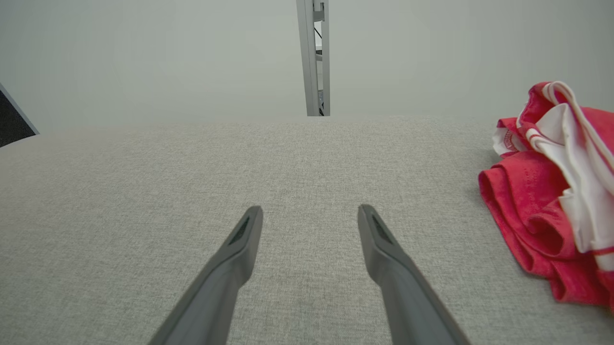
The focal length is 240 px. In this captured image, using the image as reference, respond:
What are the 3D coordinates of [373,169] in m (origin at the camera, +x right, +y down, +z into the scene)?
(0.068, -0.022, 0.238)

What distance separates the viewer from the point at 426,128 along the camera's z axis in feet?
1.022

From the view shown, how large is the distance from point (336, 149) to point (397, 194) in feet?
0.317

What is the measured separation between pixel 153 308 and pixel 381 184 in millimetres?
199

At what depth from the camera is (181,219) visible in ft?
0.666

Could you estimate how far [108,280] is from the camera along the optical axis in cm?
16.5

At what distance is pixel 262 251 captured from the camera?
0.568 feet

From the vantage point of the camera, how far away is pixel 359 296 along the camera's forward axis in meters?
0.144

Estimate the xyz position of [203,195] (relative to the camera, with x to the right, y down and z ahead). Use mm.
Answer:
(-98, 4, 226)

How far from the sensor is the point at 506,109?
0.575 m

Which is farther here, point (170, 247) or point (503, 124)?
point (503, 124)

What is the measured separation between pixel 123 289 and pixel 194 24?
629mm

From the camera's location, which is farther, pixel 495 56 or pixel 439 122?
pixel 495 56

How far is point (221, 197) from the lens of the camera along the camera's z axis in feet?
0.724

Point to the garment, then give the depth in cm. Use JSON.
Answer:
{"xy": [547, 191], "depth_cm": 16.6}

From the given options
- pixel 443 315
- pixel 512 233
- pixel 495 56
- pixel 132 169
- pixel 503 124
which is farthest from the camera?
pixel 495 56

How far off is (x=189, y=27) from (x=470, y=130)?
0.643 m

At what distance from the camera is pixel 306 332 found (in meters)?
0.132
